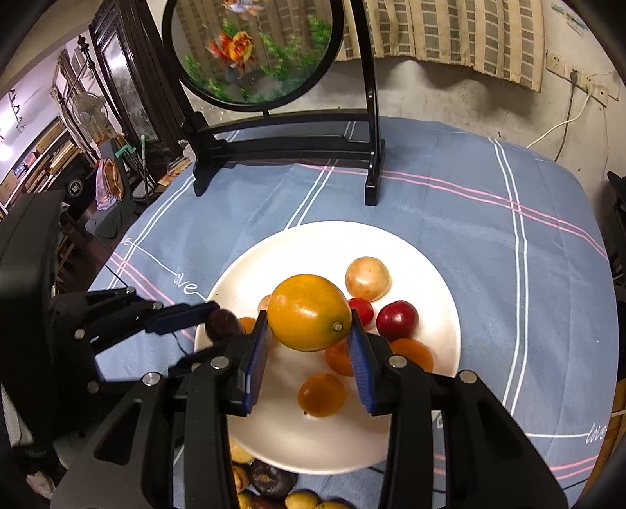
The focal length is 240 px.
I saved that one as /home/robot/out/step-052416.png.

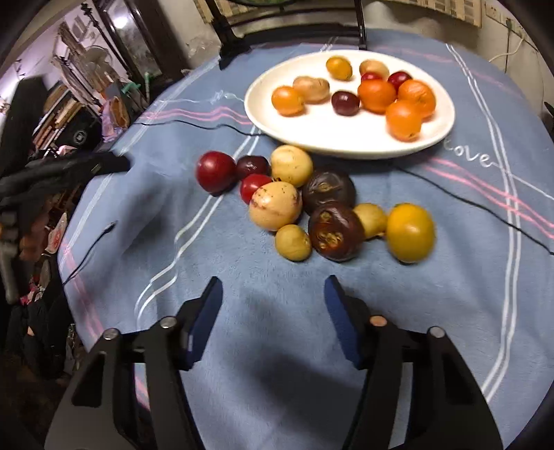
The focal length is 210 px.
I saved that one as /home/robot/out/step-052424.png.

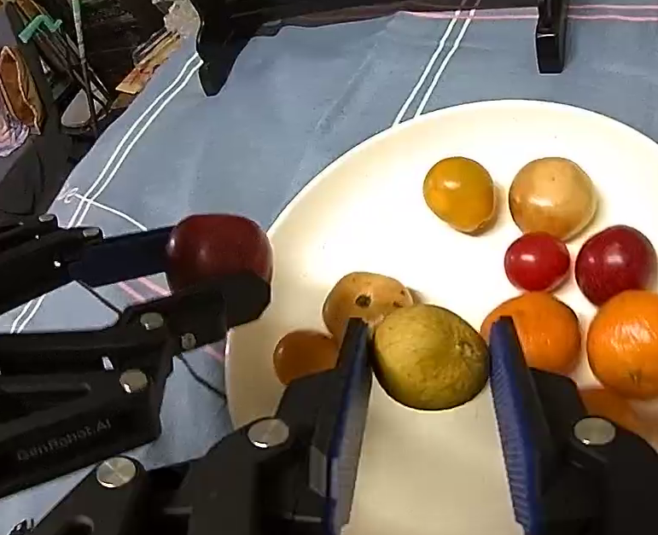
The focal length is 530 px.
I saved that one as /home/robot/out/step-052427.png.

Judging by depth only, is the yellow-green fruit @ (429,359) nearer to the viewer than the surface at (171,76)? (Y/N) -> Y.
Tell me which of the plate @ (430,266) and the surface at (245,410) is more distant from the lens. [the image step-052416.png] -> The plate @ (430,266).
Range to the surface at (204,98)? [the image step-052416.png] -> 32.3 cm.
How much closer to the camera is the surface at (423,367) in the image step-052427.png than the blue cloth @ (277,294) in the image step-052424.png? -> 4.1 cm.
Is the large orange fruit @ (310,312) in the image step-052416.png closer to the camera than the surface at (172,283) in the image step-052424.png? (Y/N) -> Y.
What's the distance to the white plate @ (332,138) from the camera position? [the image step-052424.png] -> 19.8 cm.
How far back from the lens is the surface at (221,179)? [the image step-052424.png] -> 19.6 cm.
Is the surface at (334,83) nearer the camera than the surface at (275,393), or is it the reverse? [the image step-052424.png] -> The surface at (275,393).
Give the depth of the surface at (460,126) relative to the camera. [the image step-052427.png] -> 29.5 cm.
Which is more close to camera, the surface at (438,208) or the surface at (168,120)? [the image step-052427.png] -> The surface at (438,208).
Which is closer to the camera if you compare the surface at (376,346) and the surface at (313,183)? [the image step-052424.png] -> The surface at (376,346).
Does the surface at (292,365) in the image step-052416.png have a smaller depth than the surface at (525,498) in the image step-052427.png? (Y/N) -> N.
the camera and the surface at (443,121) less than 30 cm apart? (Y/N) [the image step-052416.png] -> N.
